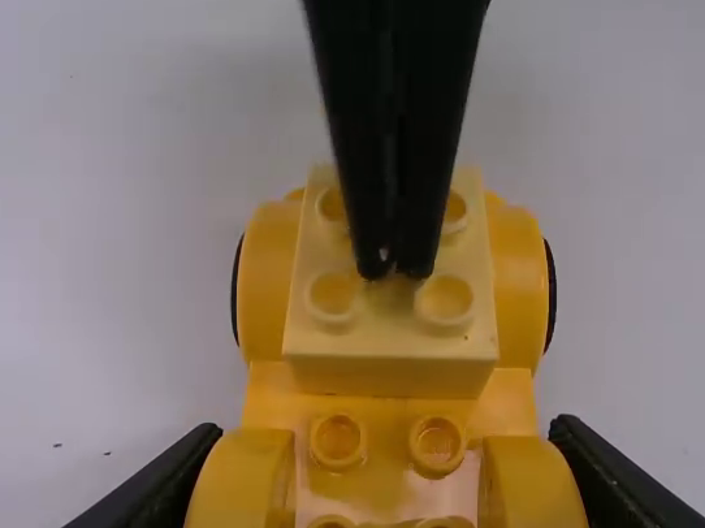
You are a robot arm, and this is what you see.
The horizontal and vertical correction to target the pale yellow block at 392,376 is 0.001 metres to the right and 0.022 metres up.
